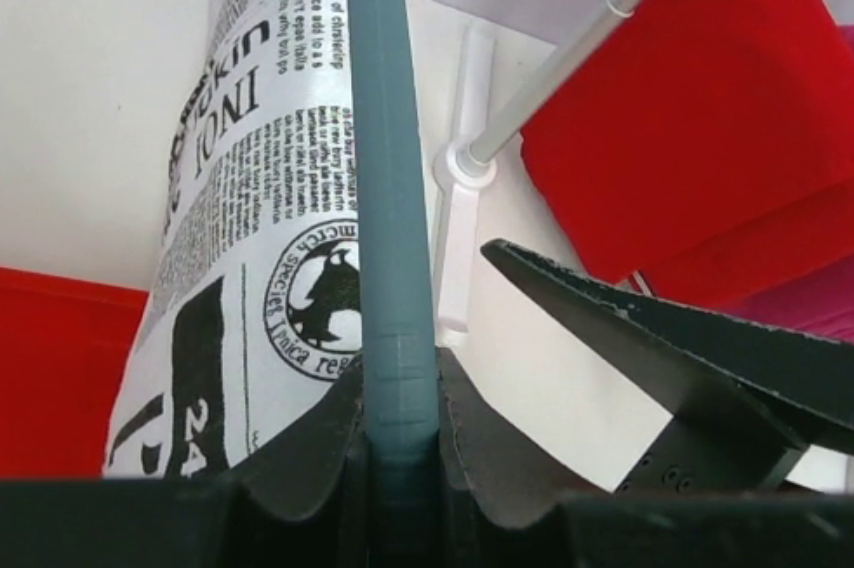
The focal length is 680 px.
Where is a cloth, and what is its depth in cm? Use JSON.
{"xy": [727, 110], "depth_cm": 48.4}
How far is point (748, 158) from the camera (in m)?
0.475
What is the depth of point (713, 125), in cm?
49.5
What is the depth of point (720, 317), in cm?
15.7
